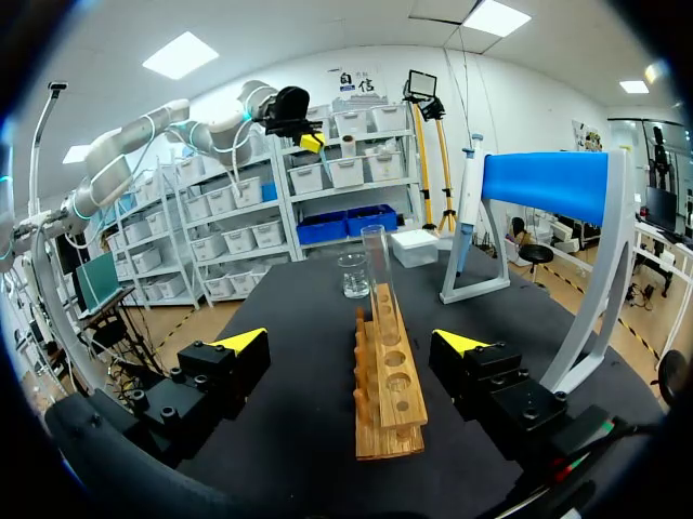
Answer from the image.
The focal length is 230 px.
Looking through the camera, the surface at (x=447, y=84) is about 1931 mm away.
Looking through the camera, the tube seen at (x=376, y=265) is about 193 mm away.
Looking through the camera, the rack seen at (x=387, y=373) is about 183 mm away.
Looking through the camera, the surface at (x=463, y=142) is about 2149 mm away.
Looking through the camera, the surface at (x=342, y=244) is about 2264 mm away.
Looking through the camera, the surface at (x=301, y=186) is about 1845 mm away.
